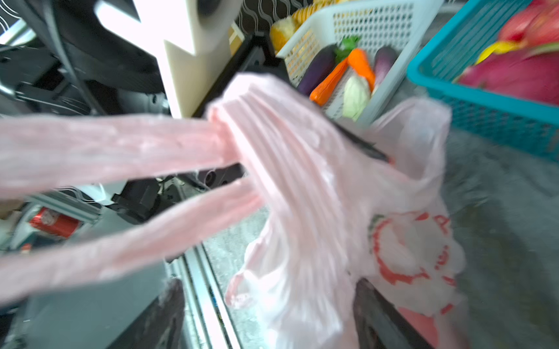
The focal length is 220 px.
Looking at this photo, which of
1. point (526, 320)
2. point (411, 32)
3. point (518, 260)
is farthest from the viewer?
point (411, 32)

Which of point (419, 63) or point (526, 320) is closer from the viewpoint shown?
point (526, 320)

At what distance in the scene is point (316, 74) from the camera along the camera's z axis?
0.483m

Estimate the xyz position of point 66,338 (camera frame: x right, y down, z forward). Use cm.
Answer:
(-47.4, 34.2, 47.3)

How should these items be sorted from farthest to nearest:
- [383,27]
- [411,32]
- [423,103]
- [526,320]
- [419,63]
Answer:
1. [383,27]
2. [411,32]
3. [419,63]
4. [526,320]
5. [423,103]

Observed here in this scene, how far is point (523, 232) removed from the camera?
0.840 feet

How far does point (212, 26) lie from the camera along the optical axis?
67 mm

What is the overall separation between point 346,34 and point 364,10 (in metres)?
0.057

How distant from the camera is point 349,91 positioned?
15.77 inches

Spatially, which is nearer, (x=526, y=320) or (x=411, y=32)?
(x=526, y=320)

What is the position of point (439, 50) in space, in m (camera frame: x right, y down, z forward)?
(0.217, -0.159, 0.304)

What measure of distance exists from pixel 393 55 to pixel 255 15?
469 mm

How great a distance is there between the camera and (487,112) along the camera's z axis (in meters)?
0.264

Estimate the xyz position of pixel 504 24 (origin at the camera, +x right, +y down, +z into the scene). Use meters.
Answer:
(0.332, -0.207, 0.334)

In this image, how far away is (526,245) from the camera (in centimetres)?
25.0

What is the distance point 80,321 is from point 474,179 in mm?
788

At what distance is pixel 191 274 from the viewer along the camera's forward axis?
1.351ft

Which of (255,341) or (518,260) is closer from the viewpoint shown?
(518,260)

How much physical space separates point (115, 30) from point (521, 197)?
399 mm

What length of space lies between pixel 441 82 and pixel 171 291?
32.9 cm

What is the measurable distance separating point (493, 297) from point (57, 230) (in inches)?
37.74

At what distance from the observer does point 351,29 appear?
1.555ft

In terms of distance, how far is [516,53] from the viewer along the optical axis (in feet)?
0.854
